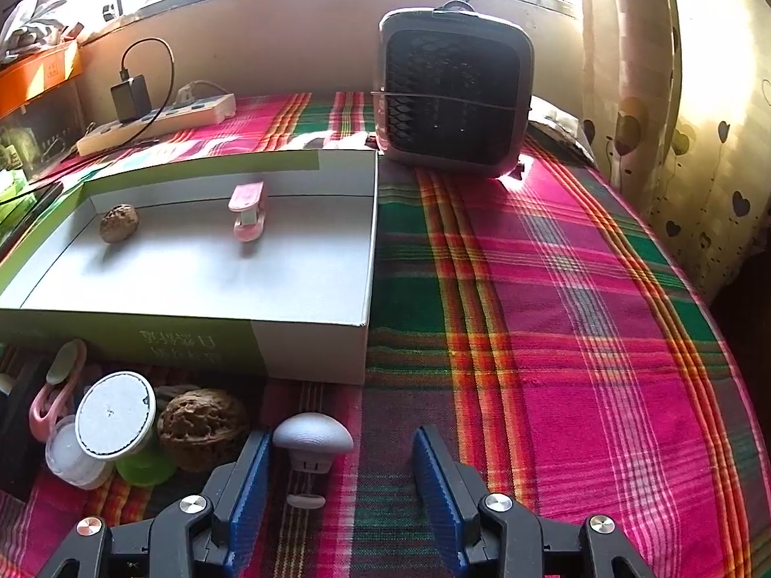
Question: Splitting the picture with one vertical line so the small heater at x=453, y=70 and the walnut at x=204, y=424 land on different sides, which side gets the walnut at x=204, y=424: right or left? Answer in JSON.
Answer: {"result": "left"}

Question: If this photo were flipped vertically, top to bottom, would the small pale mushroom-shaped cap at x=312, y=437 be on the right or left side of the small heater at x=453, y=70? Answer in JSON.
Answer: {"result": "left"}

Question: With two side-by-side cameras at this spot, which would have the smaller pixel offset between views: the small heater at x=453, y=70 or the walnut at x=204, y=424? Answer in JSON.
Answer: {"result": "the small heater"}

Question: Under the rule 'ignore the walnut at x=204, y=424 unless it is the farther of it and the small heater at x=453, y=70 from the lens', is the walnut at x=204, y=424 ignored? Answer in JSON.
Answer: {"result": "yes"}

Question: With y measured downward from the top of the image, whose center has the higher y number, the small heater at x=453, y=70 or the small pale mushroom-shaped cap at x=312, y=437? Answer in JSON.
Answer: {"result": "the small pale mushroom-shaped cap"}

